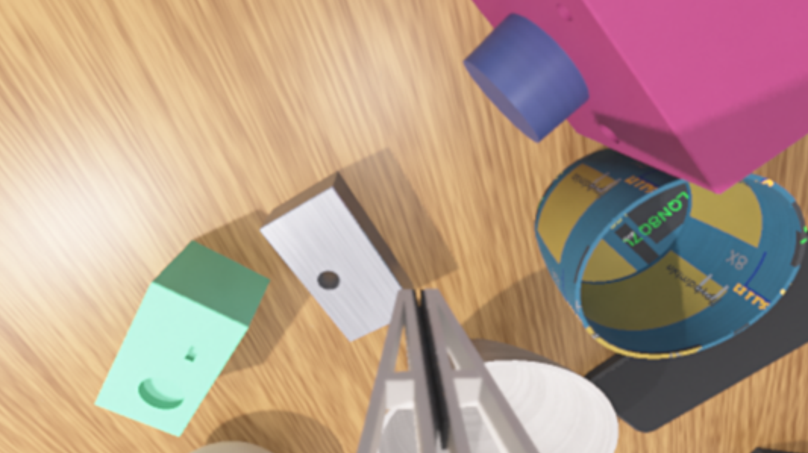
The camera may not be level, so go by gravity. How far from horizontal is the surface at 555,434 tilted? about 57 degrees
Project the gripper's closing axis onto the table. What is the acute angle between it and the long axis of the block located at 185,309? about 56 degrees
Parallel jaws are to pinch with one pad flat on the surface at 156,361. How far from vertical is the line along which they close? about 0 degrees
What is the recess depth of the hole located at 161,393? about 0.5 centimeters
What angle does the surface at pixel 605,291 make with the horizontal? about 82 degrees
